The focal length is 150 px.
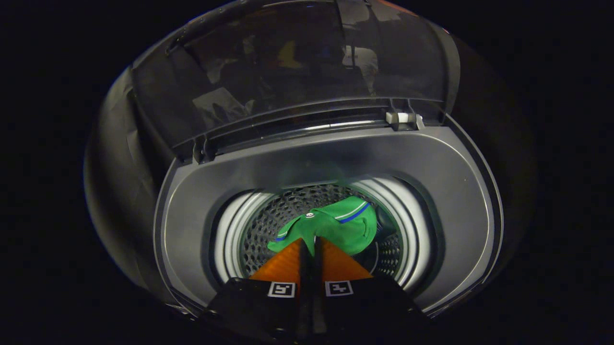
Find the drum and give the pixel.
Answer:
[268, 215]

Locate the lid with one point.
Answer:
(288, 62)

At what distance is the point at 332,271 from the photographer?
80mm

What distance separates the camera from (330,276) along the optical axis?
0.074m

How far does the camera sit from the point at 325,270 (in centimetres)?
8.1

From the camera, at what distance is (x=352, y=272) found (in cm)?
7.6

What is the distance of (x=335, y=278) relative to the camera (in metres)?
0.071

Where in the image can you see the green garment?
[340,222]

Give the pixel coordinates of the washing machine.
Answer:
(307, 158)

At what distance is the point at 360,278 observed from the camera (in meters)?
0.069
